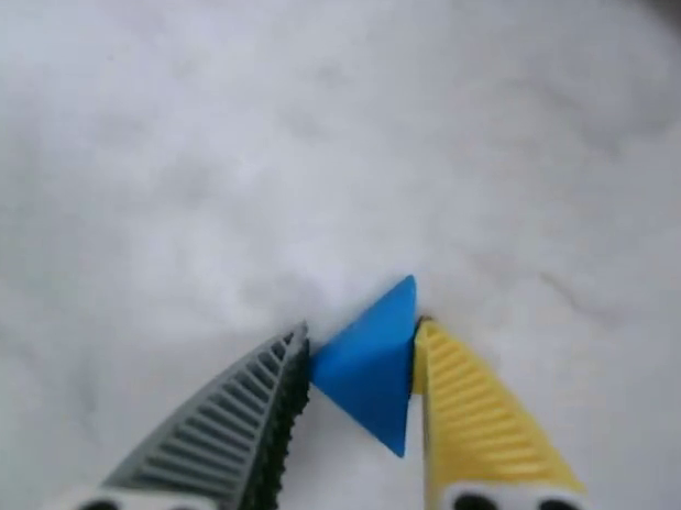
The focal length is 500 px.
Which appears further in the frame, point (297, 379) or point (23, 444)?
point (23, 444)

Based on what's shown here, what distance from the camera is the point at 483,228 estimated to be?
0.115m

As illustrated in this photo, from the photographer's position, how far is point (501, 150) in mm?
107

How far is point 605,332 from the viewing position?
128 millimetres

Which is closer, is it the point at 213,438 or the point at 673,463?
the point at 213,438

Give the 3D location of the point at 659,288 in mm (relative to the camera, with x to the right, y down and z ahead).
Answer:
(76, 8, 122)

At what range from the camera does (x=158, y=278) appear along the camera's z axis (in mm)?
123

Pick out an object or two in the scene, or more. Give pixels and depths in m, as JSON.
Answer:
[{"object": "small blue triangle", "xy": [370, 375], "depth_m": 0.122}]

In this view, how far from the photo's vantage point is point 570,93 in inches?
3.98

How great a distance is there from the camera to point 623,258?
11.8 cm

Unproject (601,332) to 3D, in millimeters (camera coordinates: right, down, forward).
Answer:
(65, 19, 128)

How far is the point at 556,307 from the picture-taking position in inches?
4.90

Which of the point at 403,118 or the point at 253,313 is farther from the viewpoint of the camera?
the point at 253,313

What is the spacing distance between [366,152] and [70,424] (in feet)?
0.377

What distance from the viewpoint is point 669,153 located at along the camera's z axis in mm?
107

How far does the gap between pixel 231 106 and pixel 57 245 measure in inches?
2.17

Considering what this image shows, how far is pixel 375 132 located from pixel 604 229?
0.057 m

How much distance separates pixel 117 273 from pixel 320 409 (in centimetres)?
6.5
